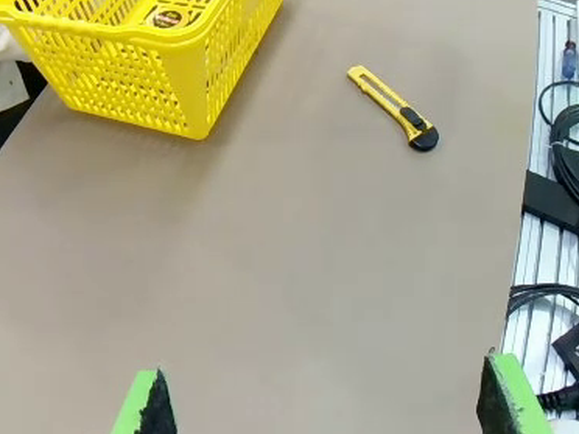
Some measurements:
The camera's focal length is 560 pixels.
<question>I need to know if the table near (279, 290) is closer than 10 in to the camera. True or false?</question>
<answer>False</answer>
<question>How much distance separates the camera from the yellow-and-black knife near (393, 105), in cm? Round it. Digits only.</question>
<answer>63</answer>
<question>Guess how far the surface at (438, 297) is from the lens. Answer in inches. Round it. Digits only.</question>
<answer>20</answer>
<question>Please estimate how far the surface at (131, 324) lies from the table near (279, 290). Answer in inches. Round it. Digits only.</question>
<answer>6</answer>
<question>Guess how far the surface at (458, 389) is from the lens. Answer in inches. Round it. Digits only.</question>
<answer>19</answer>
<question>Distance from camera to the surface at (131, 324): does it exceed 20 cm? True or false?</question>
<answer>True</answer>
